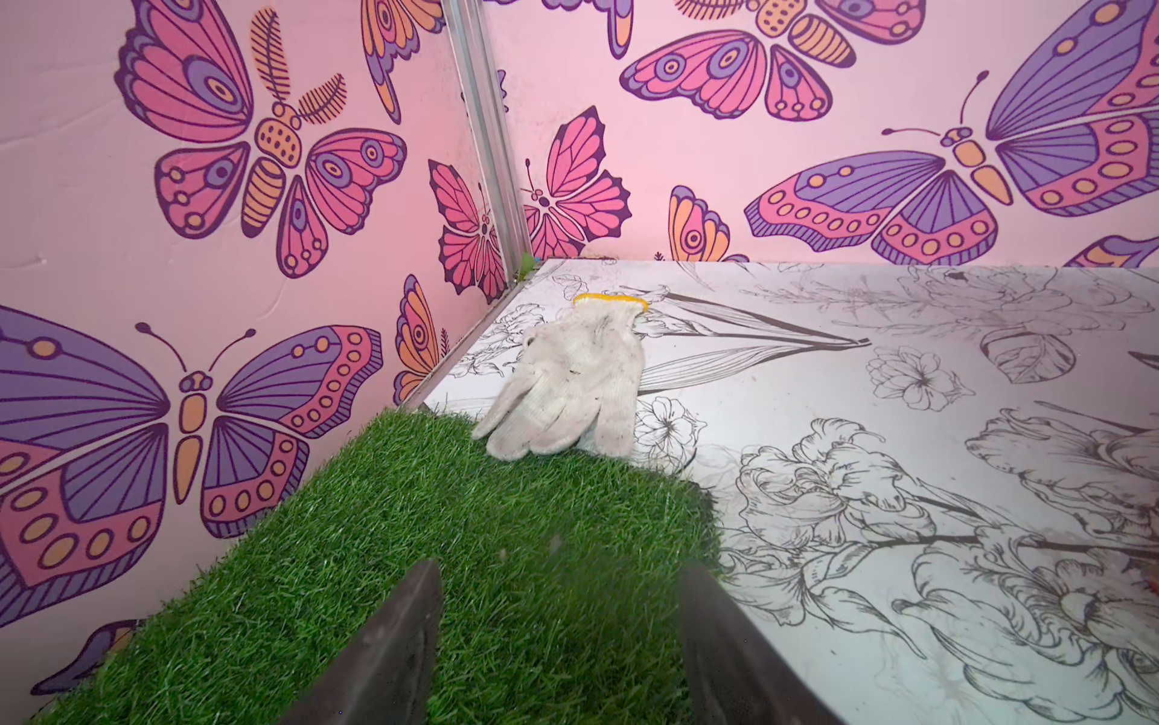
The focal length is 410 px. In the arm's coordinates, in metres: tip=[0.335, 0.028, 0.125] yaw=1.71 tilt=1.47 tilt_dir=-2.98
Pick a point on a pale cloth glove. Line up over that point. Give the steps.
Pale cloth glove: pixel (573, 383)
Where the gripper would land: below the image
Gap right in the image ≈ -0.006 m
Gap up in the image ≈ 0.219 m
Image right, in the arm's axes = (cos(yaw), sin(yaw)) = (cos(1.71), sin(1.71)) = (-0.139, 0.990)
Image up, in the arm's axes = (-sin(yaw), cos(yaw)) = (-0.990, -0.139)
Move = gap right · image right + gap up · image up = -0.006 · (-0.139, 0.990) + 0.219 · (-0.990, -0.139) = (-0.216, -0.036) m
New position = tip + move = (0.335, 0.028) + (-0.216, -0.036) = (0.119, -0.008) m
Distance to move = √((-0.216)² + (-0.036)²) = 0.219 m
Lined up before moving (within 0.02 m)? 0.219 ≥ 0.02, so no
